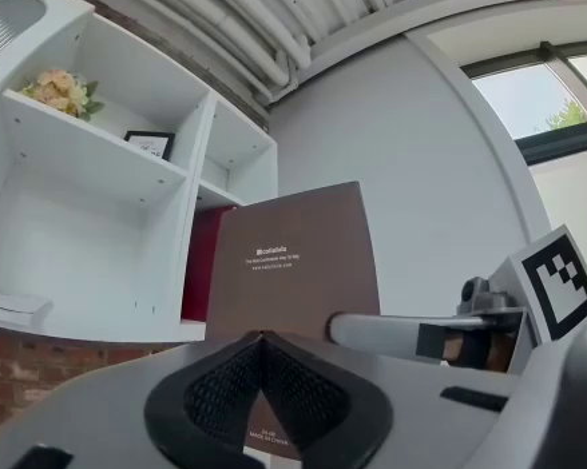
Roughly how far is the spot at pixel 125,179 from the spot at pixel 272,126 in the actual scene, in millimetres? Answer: Just about 1175 mm.
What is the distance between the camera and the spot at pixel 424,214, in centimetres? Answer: Close to 68 cm.
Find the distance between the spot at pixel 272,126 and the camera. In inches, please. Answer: It's about 51 in away.
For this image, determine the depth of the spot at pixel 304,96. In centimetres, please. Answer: Its depth is about 120 cm.
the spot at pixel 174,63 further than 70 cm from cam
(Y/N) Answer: N
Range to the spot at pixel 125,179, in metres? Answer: Around 0.34 m.
